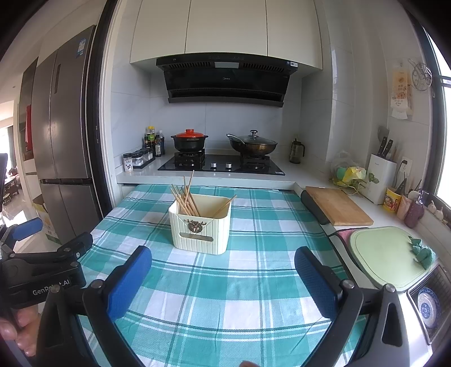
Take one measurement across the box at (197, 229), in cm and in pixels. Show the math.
Real size: about 17.7 cm
Endpoints: (196, 251), (201, 194)
Apparent size = sqrt((201 - 196)^2 + (251 - 194)^2) = 57 px
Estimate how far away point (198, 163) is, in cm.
110.3
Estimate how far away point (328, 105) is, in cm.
80.3
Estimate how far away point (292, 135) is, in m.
1.33
